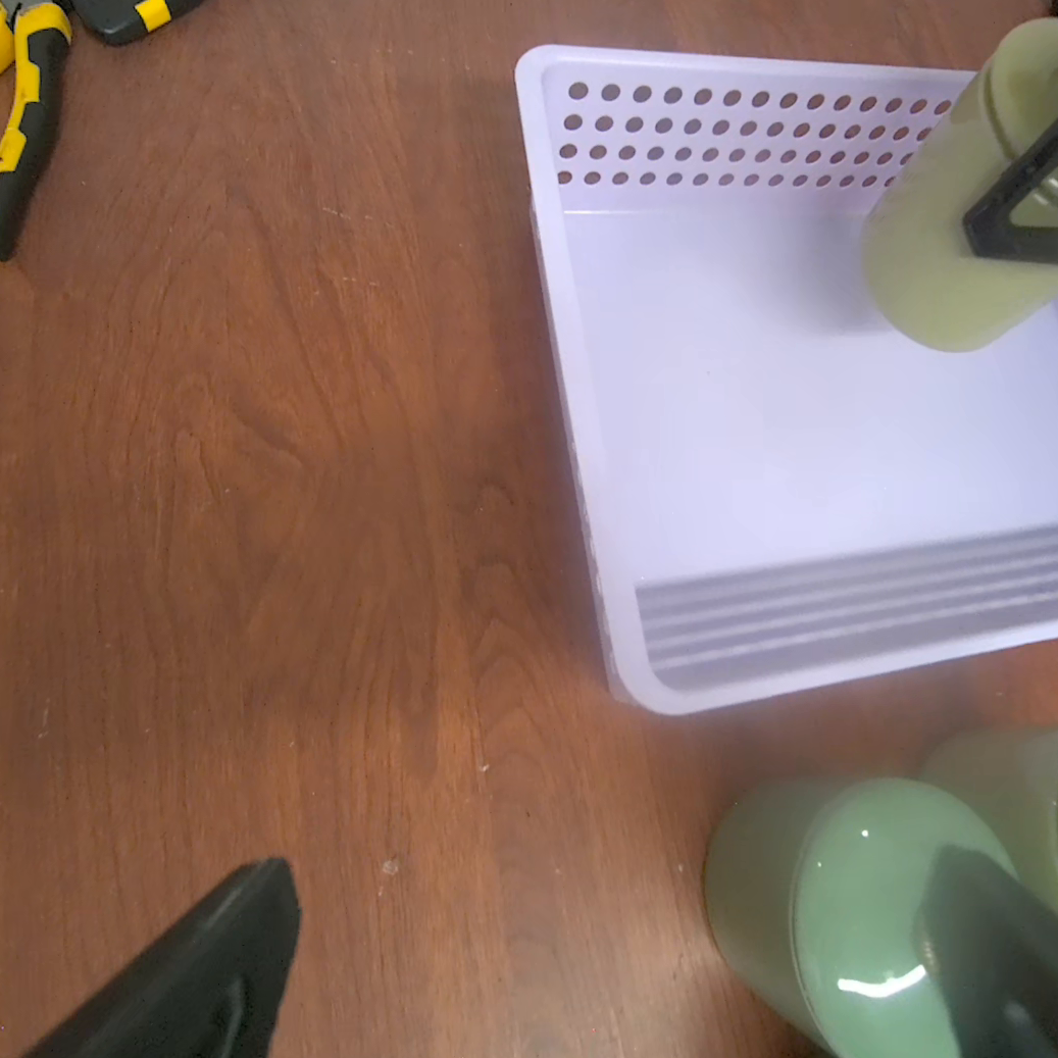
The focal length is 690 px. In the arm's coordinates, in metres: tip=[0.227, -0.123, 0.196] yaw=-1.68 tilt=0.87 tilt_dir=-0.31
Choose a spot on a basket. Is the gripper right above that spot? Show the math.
Basket: pixel (853, 505)
Going straight down, the gripper lands at: (515, 811)
Gap right in the image ≈ 0.159 m
Gap up in the image ≈ 0.127 m
Image right, in the arm's axes = (cos(yaw), sin(yaw)) = (cos(-1.68), sin(-1.68)) = (-0.109, -0.994)
Image up, in the arm's axes = (-sin(yaw), cos(yaw)) = (0.994, -0.109)
Move = gap right × image right + gap up × image up = 0.159 × (-0.109, -0.994) + 0.127 × (0.994, -0.109) = (0.109, -0.172) m
Goal = tip + move = (0.227, -0.123) + (0.109, -0.172) = (0.336, -0.295) m
Length of the move = √(0.109² + (-0.172)²) = 0.204 m
Lined up (within 0.02 m)? 0.204 ≥ 0.02, so no
